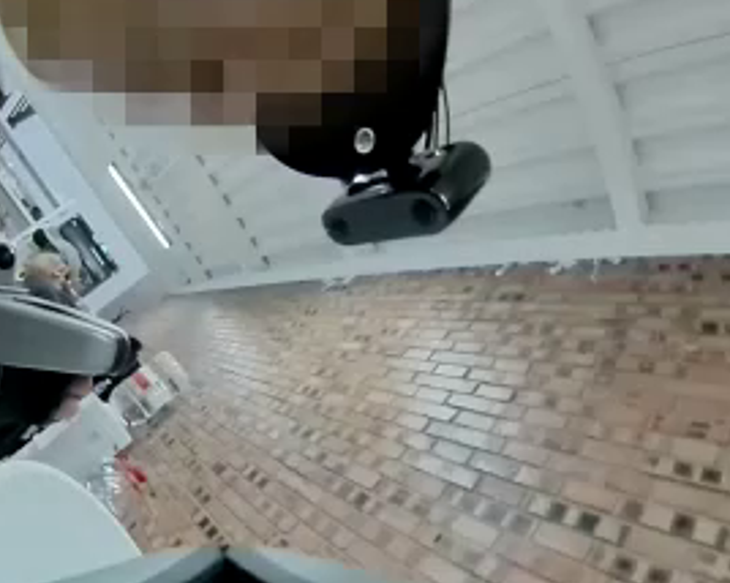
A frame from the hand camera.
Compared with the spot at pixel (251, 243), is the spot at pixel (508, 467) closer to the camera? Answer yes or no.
Yes
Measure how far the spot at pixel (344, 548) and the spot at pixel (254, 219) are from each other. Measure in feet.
Around 10.3 ft.
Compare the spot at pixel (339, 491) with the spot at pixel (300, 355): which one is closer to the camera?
The nearer one is the spot at pixel (339, 491).
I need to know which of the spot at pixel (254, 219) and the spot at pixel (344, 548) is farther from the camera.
The spot at pixel (254, 219), by depth.
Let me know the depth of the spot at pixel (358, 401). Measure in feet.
I'd estimate 4.8 ft.
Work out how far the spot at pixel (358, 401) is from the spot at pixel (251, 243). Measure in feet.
Straight line: 9.1 ft.
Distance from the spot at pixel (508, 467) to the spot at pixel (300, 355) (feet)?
About 3.9 ft.
